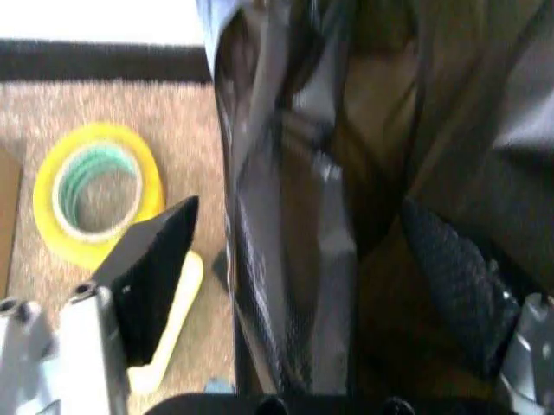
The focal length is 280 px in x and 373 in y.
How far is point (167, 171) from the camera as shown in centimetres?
35.9

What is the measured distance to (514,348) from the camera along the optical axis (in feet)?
0.243

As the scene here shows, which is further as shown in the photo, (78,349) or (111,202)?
(111,202)

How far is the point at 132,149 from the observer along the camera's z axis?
0.315m

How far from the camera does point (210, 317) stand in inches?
12.92

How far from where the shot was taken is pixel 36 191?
0.283 meters

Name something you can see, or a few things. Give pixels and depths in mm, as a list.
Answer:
- yellow tape roll (94, 191): 328 mm

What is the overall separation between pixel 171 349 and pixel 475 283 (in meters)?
0.287

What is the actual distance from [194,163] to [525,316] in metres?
0.349

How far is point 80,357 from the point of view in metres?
0.061

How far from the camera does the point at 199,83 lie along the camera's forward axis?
39.2 centimetres

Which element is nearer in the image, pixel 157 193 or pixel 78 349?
pixel 78 349

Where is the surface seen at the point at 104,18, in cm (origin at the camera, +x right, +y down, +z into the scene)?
(-19.1, -15.9, 30.7)

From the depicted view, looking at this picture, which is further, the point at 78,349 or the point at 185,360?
the point at 185,360

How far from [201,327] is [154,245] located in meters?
0.257

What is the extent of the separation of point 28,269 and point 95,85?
0.611 feet

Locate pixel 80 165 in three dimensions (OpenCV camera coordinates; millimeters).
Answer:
(-218, -37, 309)

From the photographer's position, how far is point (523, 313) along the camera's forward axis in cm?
7.3
